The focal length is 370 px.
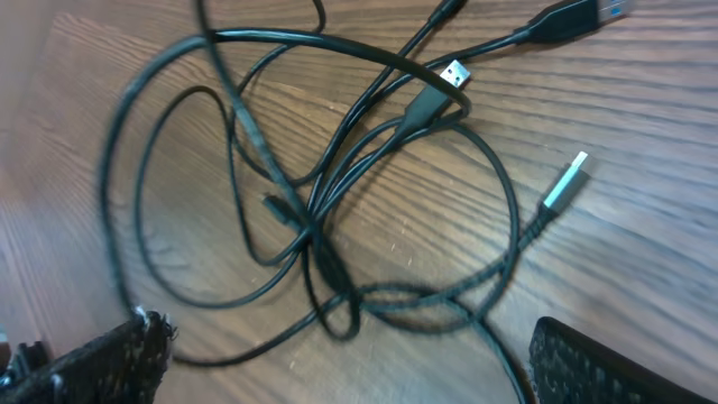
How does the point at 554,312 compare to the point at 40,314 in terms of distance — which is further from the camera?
the point at 40,314

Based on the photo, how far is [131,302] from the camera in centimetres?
33.6

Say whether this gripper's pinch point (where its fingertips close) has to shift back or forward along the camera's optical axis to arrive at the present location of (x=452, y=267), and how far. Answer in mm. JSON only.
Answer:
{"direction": "forward", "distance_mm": 90}

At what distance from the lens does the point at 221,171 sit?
299mm

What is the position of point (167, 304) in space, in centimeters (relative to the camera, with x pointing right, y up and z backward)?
(-15.9, -8.9, -30.6)

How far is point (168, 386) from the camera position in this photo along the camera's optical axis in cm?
28.7

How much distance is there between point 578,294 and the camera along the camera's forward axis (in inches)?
6.09

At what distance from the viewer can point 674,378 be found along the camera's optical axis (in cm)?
13.4

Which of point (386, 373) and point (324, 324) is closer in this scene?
point (386, 373)

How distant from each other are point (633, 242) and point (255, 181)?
0.758ft

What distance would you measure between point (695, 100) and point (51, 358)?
0.58 meters

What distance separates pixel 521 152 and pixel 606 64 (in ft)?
0.17

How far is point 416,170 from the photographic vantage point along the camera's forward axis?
20.6 cm

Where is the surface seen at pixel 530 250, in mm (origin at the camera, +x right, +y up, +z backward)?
(80, -24, -168)

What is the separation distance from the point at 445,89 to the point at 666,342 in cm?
13.8

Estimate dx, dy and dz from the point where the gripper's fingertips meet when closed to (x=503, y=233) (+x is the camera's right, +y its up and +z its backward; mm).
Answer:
(71, 18, -80)

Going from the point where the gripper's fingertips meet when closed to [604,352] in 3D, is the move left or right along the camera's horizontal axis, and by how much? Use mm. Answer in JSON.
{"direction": "right", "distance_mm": 50}

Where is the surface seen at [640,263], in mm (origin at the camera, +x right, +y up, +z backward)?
(115, -26, -145)

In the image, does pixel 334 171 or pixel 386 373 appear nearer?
pixel 386 373

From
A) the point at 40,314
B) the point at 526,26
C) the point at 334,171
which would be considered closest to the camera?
the point at 526,26

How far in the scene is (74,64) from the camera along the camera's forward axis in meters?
0.53

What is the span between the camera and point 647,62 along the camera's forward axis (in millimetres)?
156

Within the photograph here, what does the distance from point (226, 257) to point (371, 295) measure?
0.427ft

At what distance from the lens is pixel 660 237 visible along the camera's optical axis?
0.14 m

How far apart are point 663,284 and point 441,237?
9.2cm

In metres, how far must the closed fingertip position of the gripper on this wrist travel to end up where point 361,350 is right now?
0.12

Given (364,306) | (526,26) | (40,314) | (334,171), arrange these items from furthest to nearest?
(40,314) > (334,171) > (364,306) > (526,26)
